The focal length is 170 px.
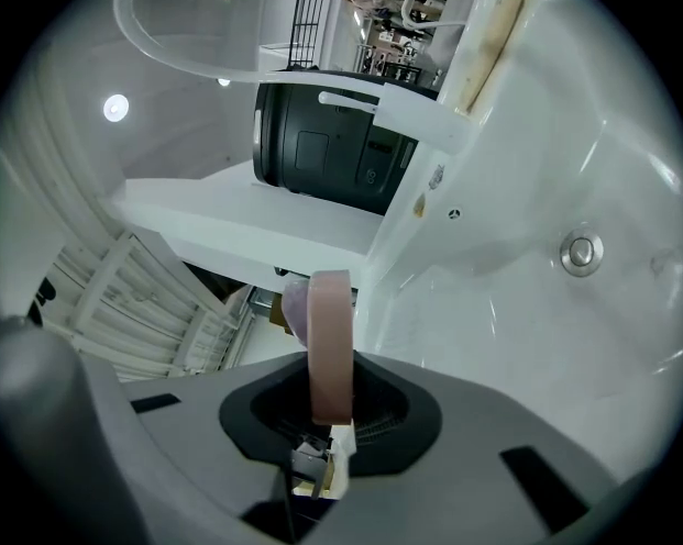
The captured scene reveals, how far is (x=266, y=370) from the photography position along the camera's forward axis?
0.073 meters

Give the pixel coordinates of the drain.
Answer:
(581, 252)

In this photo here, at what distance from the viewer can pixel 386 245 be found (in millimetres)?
389

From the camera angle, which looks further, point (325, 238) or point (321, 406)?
point (325, 238)

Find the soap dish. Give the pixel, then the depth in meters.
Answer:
(330, 340), 0.089 meters

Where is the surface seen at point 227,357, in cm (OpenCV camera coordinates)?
(-250.4, 188.3, 296.3)

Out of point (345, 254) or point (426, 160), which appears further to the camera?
point (345, 254)

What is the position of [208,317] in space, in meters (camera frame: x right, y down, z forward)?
(-2.336, 0.788, 2.386)

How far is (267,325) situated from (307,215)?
3.617 metres

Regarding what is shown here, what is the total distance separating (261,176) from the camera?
0.607 metres

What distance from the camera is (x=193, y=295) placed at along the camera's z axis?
6.060ft

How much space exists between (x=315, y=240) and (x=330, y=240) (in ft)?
0.163

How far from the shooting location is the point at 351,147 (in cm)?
53.3

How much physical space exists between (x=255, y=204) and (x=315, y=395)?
2.206ft

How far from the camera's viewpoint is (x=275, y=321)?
1395 millimetres

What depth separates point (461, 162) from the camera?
16.3cm

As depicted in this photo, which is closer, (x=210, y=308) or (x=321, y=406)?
(x=321, y=406)

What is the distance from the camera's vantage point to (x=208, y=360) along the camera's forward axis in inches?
98.35

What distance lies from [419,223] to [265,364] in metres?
0.280
